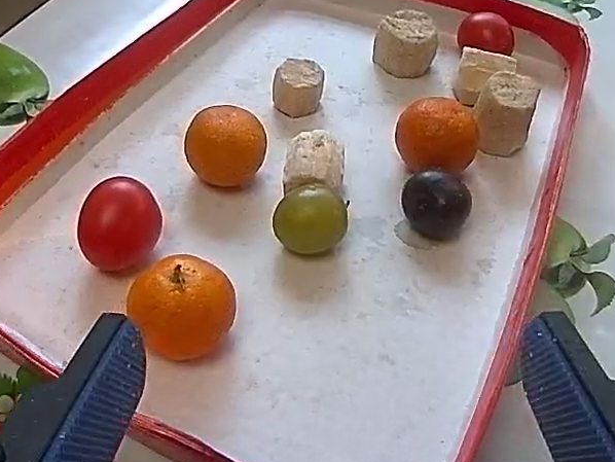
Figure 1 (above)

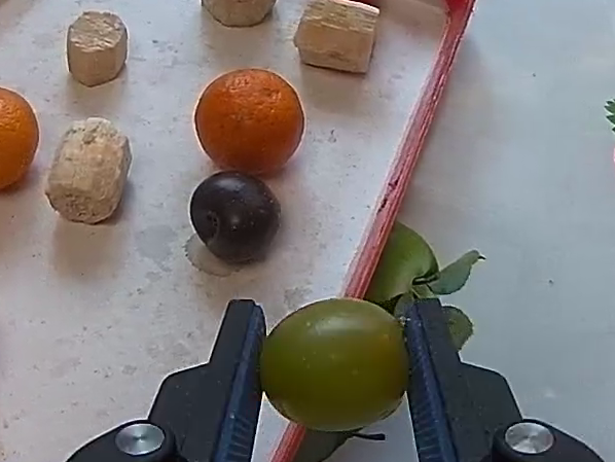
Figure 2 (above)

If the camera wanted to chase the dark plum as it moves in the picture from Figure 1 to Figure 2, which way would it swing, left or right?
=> left
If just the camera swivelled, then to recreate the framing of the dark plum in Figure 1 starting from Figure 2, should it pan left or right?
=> left
